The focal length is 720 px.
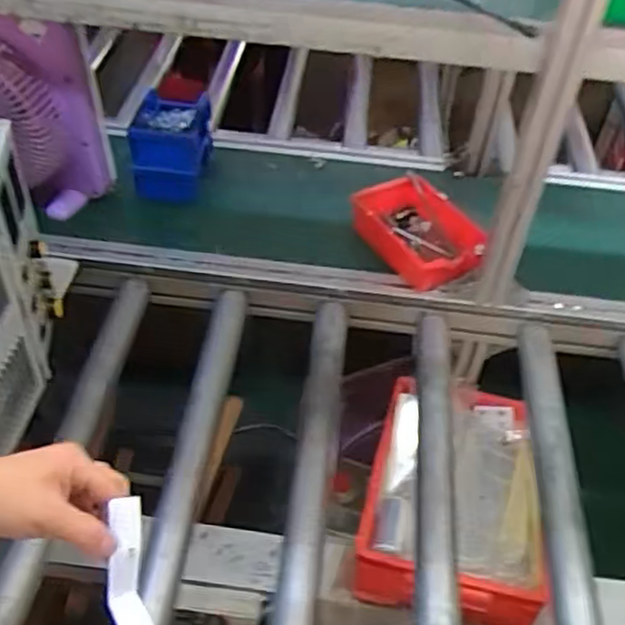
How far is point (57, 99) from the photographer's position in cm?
106.1

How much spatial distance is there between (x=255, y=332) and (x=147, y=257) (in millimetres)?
901

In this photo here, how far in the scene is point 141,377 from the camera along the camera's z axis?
1868 mm

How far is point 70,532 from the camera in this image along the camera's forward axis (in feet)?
1.525

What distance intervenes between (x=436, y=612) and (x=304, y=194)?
2.356ft

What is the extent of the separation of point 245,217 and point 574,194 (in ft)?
1.986

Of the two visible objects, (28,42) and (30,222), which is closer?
(30,222)

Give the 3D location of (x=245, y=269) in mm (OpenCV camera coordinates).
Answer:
(-103, -65, 1095)

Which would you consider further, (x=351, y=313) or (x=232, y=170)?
(x=232, y=170)

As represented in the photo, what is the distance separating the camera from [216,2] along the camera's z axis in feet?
2.779

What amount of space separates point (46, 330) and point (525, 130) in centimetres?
66.7

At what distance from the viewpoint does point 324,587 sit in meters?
0.999

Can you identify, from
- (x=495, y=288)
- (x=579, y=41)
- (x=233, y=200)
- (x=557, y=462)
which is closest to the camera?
(x=579, y=41)

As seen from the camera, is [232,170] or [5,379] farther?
[232,170]

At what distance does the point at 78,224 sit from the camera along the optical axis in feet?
3.804

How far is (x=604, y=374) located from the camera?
1.690 metres

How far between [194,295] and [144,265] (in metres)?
0.088

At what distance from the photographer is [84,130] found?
3.611 ft

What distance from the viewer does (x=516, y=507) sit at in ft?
3.632

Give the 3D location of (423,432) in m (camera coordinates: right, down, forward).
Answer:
(0.148, 0.160, 0.956)

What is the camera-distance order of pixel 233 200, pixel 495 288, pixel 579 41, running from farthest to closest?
pixel 233 200, pixel 495 288, pixel 579 41

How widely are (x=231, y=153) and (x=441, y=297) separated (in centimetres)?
49.7

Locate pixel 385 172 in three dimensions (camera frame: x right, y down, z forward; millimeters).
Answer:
(129, -245, 1253)
